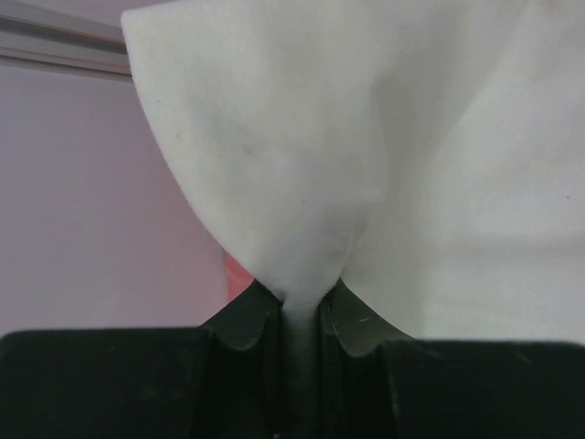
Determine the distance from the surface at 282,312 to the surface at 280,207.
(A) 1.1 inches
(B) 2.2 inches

(A)

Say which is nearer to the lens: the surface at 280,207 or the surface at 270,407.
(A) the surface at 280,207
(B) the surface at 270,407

(B)

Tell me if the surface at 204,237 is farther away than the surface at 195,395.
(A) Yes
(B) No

(A)

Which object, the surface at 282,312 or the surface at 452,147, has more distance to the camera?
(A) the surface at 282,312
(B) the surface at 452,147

(B)

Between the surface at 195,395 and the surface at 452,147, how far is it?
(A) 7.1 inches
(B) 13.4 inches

(A)

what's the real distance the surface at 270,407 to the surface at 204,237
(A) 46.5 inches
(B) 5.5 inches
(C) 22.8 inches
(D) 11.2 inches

(D)

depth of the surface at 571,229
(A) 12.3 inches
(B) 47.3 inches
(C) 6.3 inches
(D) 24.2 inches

(C)

